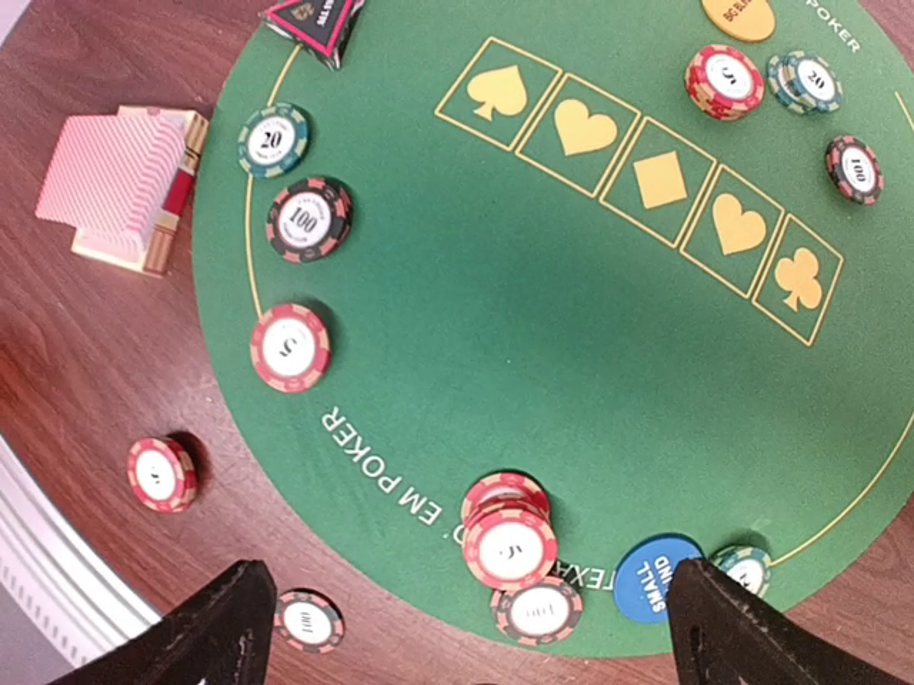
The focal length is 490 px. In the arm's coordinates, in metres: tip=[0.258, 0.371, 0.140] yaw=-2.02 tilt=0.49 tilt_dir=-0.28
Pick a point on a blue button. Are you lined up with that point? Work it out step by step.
Blue button: at (646, 571)
Spot straight below the gripper: (494, 479)
Error right in the picture ≈ 0.073 m
Error up in the picture ≈ -0.050 m
Picture right, in the arm's axes = (cos(yaw), sin(yaw)) = (cos(-2.02), sin(-2.02)) = (-0.434, -0.901)
Picture up, in the arm's axes = (-sin(yaw), cos(yaw)) = (0.901, -0.434)
Move = error right × picture right + error up × picture up = 0.073 × (-0.434, -0.901) + (-0.050) × (0.901, -0.434) = (-0.077, -0.044) m
New position = tip + move = (0.258, 0.371) + (-0.077, -0.044) = (0.181, 0.327) m
Length of the move = √((-0.077)² + (-0.044)²) = 0.089 m
Lined up (within 0.02 m)? 0.089 ≥ 0.02, so no
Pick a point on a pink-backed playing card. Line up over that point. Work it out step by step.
Pink-backed playing card: at (112, 167)
Spot straight below the gripper: (494, 479)
Error right in the picture ≈ -0.195 m
Error up in the picture ≈ 0.155 m
Picture right, in the arm's axes = (cos(yaw), sin(yaw)) = (cos(-2.02), sin(-2.02)) = (-0.434, -0.901)
Picture up, in the arm's axes = (-sin(yaw), cos(yaw)) = (0.901, -0.434)
Move = error right × picture right + error up × picture up = -0.195 × (-0.434, -0.901) + 0.155 × (0.901, -0.434) = (0.224, 0.108) m
New position = tip + move = (0.258, 0.371) + (0.224, 0.108) = (0.482, 0.479) m
Length of the move = √(0.224² + 0.108²) = 0.249 m
Lined up before the move (within 0.02 m)? 0.249 ≥ 0.02, so no
